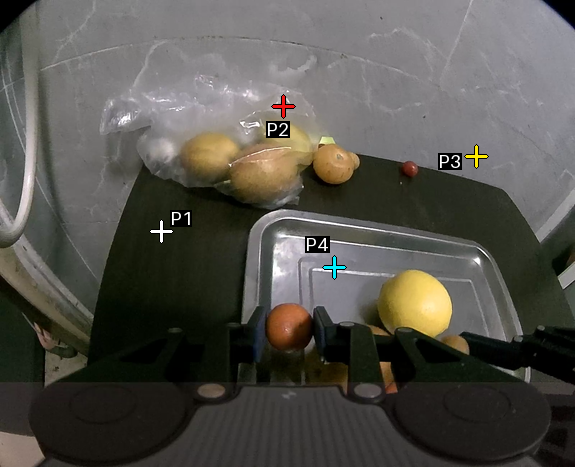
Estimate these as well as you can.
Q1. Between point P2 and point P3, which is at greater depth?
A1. point P3

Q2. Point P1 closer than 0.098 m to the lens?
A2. no

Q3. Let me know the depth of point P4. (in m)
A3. ~0.238 m

